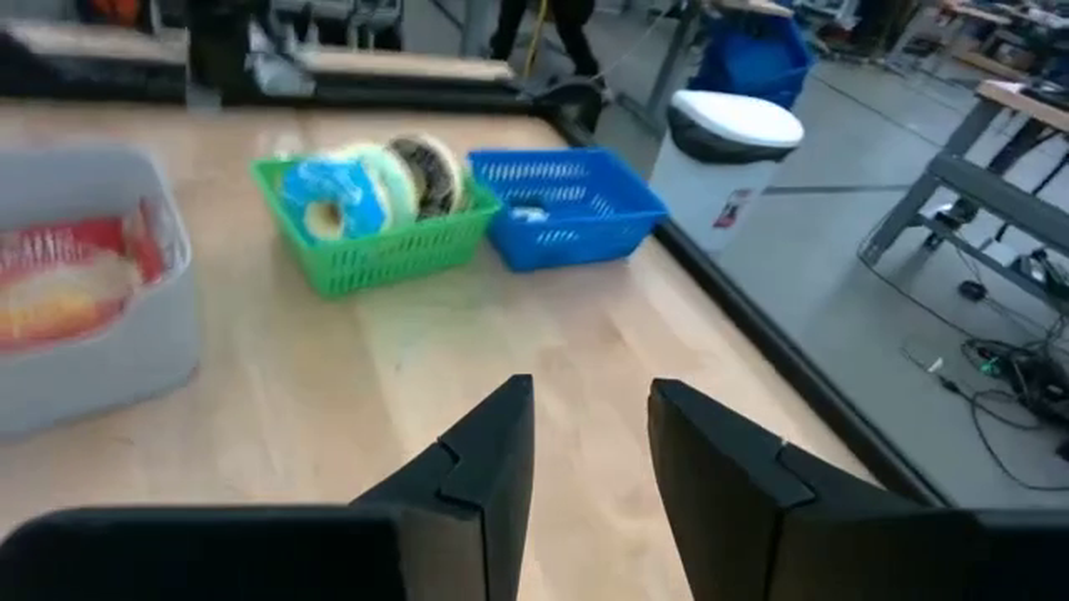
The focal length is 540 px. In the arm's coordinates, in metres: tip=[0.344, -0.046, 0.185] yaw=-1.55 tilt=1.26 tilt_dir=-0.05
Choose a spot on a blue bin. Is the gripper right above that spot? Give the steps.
Blue bin: pixel (575, 226)
Spot straight below the gripper: below the picture
Gap right in the picture ≈ 0.047 m
Gap up in the picture ≈ 0.299 m
Picture right, in the arm's axes = (cos(yaw), sin(yaw)) = (cos(-1.55), sin(-1.55)) = (0.021, -1.000)
Picture up, in the arm's axes = (-sin(yaw), cos(yaw)) = (1.000, 0.021)
Move = gap right × picture right + gap up × picture up = 0.047 × (0.021, -1.000) + 0.299 × (1.000, 0.021) = (0.300, -0.041) m
Goal = tip + move = (0.344, -0.046) + (0.300, -0.041) = (0.644, -0.087) m
Distance to move = √(0.300² + (-0.041)²) = 0.303 m
Lined up (within 0.02 m)? 0.303 ≥ 0.02, so no
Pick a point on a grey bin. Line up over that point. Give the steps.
Grey bin: pixel (92, 359)
Spot straight below the gripper: below the picture
Gap right in the picture ≈ -0.198 m
Gap up in the picture ≈ 0.107 m
Picture right, in the arm's axes = (cos(yaw), sin(yaw)) = (cos(-1.55), sin(-1.55)) = (0.021, -1.000)
Picture up, in the arm's axes = (-sin(yaw), cos(yaw)) = (1.000, 0.021)
Move = gap right × picture right + gap up × picture up = -0.198 × (0.021, -1.000) + 0.107 × (1.000, 0.021) = (0.103, 0.200) m
Goal = tip + move = (0.344, -0.046) + (0.103, 0.200) = (0.447, 0.154) m
Distance to move = √(0.103² + 0.200²) = 0.225 m
Lined up before the move (within 0.02 m)? 0.225 ≥ 0.02, so no
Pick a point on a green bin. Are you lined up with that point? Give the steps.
Green bin: pixel (395, 254)
Spot straight below the gripper: below the picture
Gap right in the picture ≈ -0.082 m
Gap up in the picture ≈ 0.244 m
Picture right, in the arm's axes = (cos(yaw), sin(yaw)) = (cos(-1.55), sin(-1.55)) = (0.021, -1.000)
Picture up, in the arm's axes = (-sin(yaw), cos(yaw)) = (1.000, 0.021)
Move = gap right × picture right + gap up × picture up = -0.082 × (0.021, -1.000) + 0.244 × (1.000, 0.021) = (0.242, 0.087) m
Goal = tip + move = (0.344, -0.046) + (0.242, 0.087) = (0.586, 0.041) m
Distance to move = √(0.242² + 0.087²) = 0.257 m
Lined up (within 0.02 m)? 0.257 ≥ 0.02, so no
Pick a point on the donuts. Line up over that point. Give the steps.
Donuts: pixel (359, 186)
Spot straight below the gripper: below the picture
Gap right in the picture ≈ -0.108 m
Gap up in the picture ≈ 0.250 m
Picture right, in the arm's axes = (cos(yaw), sin(yaw)) = (cos(-1.55), sin(-1.55)) = (0.021, -1.000)
Picture up, in the arm's axes = (-sin(yaw), cos(yaw)) = (1.000, 0.021)
Move = gap right × picture right + gap up × picture up = -0.108 × (0.021, -1.000) + 0.250 × (1.000, 0.021) = (0.248, 0.113) m
Goal = tip + move = (0.344, -0.046) + (0.248, 0.113) = (0.592, 0.067) m
Distance to move = √(0.248² + 0.113²) = 0.273 m
Lined up before the move (within 0.02 m)? 0.273 ≥ 0.02, so no
